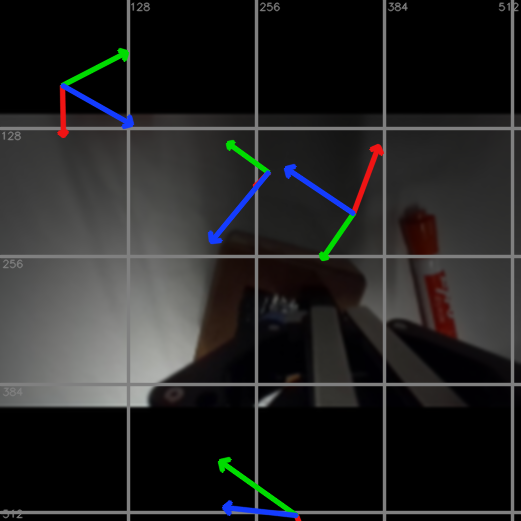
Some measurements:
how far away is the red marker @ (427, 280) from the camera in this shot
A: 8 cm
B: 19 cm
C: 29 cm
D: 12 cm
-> B
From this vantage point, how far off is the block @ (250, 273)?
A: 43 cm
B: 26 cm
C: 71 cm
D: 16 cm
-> D
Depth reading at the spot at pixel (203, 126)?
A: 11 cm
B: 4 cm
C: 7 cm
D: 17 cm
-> D
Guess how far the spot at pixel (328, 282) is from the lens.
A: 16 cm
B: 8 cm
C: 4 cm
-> A
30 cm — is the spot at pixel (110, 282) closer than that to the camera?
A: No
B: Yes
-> B
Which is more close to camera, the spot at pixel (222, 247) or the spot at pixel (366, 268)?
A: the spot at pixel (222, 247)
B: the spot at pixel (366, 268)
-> A
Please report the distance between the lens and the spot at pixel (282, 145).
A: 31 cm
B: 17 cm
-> B
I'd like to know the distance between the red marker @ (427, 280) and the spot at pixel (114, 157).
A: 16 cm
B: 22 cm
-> B
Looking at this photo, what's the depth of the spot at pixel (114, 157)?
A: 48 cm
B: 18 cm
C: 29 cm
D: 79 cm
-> B
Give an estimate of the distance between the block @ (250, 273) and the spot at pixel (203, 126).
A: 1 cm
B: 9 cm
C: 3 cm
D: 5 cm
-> B
